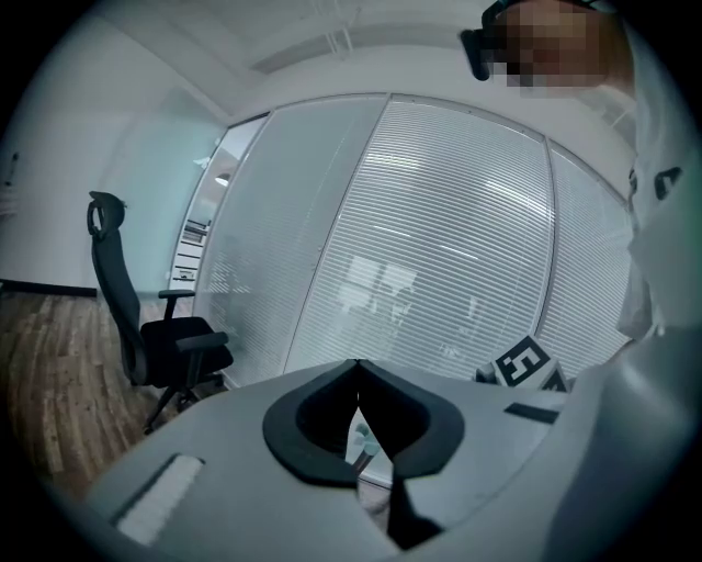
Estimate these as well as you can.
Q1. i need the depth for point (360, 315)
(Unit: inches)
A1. approx. 29.2 in

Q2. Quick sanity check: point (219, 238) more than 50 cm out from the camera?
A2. yes

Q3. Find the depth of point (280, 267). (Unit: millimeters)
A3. approx. 902 mm

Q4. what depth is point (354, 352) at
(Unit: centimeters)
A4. approx. 73.1 cm

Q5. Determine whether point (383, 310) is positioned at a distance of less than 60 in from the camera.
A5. yes

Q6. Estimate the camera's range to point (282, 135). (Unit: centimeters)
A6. approx. 104.3 cm

